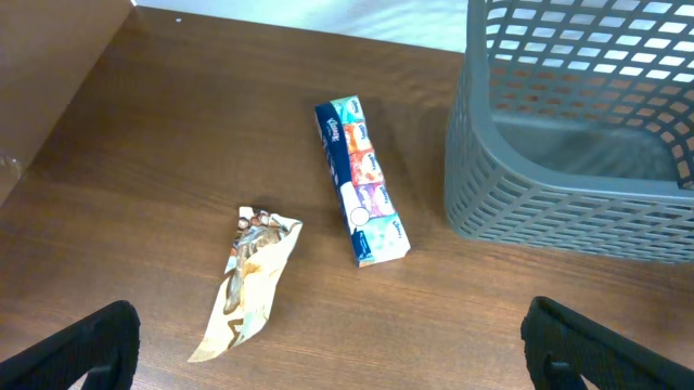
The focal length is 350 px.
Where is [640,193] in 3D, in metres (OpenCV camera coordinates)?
(0.217, -0.002, 0.258)

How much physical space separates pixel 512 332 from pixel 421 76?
0.465 m

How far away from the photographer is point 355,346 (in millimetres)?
472

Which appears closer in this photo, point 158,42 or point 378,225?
point 378,225

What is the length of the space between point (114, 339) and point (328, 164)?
524 millimetres

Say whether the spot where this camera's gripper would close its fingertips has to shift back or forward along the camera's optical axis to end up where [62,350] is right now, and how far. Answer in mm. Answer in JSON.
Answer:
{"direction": "back", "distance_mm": 32}

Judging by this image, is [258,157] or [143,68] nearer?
[258,157]

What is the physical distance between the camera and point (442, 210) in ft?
1.827

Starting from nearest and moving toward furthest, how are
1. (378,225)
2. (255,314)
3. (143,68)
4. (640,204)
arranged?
(640,204), (255,314), (378,225), (143,68)

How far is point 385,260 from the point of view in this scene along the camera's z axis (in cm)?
48.9

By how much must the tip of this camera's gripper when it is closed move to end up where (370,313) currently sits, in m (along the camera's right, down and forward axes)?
(0.031, 0.130, 0.395)

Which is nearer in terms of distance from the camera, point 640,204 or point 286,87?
point 640,204

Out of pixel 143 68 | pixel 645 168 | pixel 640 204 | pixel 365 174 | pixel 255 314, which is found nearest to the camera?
pixel 640 204

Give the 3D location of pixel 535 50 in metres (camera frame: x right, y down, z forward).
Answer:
(0.259, -0.202, 0.484)

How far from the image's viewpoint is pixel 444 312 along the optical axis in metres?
0.491

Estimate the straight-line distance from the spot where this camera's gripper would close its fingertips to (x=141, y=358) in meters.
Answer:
0.050

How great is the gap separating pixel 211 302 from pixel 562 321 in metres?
0.491

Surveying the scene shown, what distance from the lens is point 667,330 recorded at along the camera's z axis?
0.484 meters

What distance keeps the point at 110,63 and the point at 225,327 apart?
575 mm

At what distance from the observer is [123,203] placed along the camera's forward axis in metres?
0.555

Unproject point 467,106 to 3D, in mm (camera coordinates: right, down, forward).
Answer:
(103, -77, 303)

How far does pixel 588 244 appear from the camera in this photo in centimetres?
44.0

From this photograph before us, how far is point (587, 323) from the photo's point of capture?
7.8 centimetres

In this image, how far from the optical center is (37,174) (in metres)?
0.574

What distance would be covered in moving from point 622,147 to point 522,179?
0.450 metres

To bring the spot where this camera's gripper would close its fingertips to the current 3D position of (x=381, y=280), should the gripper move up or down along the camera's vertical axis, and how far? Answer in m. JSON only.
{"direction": "down", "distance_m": 0.088}

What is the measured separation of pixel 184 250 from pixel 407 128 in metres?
0.413
